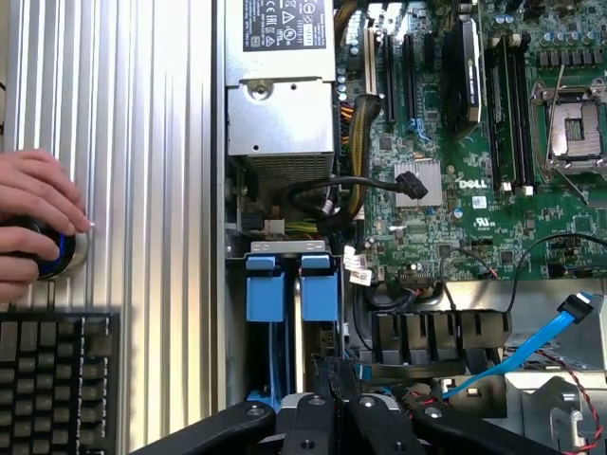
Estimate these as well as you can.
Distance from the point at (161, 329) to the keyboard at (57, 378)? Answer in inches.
approx. 3.8 in
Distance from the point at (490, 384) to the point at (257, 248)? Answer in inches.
approx. 7.6 in
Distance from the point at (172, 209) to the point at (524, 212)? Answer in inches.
approx. 13.7 in
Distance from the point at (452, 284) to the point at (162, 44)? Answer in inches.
approx. 15.5 in
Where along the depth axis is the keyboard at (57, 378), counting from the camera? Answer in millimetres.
approx. 337 mm
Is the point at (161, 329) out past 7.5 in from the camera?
yep
